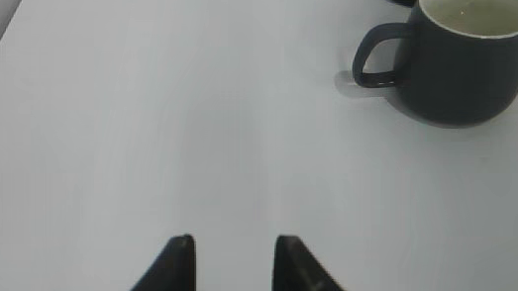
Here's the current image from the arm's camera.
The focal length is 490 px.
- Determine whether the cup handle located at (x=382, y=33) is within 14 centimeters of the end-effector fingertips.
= no
